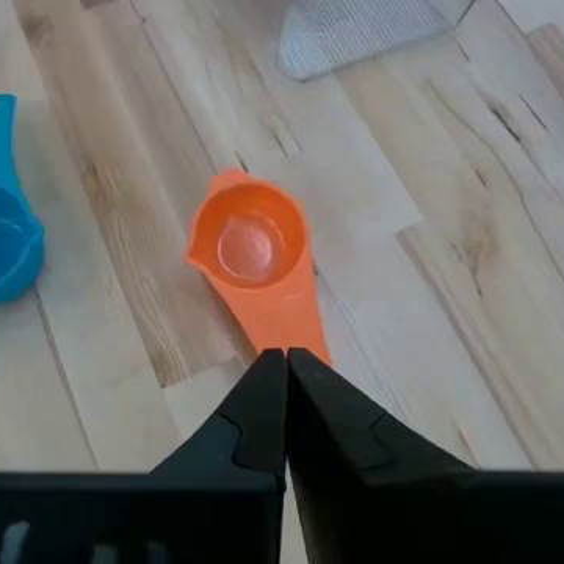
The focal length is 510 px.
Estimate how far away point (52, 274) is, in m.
0.29
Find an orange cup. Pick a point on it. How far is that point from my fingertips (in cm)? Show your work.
Where the fingertips would meet: at (286, 372), depth: about 10.9 cm
Orange cup: at (249, 243), depth: about 28.1 cm
Forward = object depth - fingertip depth = 28.1 - 10.9 = 17.2 cm
Right of the fingertips: about -0.3 cm
Down from the fingertips: about -4.2 cm
Straight-line distance = sqrt(forward^2 + right^2 + down^2) = sqrt(17.2^2 + (-0.3)^2 + (-4.2)^2) = 17.7 cm
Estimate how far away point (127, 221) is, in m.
0.30
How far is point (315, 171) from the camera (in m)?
0.31
